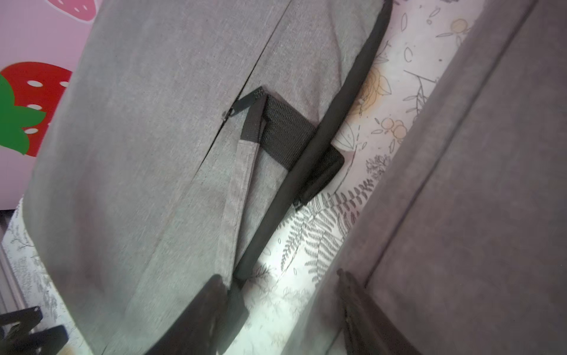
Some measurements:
The estimated depth of the point at (268, 320) from the camera is 6 inches.
Looking through the camera, the point at (316, 214) is about 6 inches away.
The Euclidean distance from the point at (268, 320) to the point at (274, 75) measures 7 inches.
In camera coordinates, the point at (274, 75) has a depth of 5 inches.
Comparing how far the point at (273, 77) and the point at (112, 285) are from the camera, the farther is the point at (112, 285).
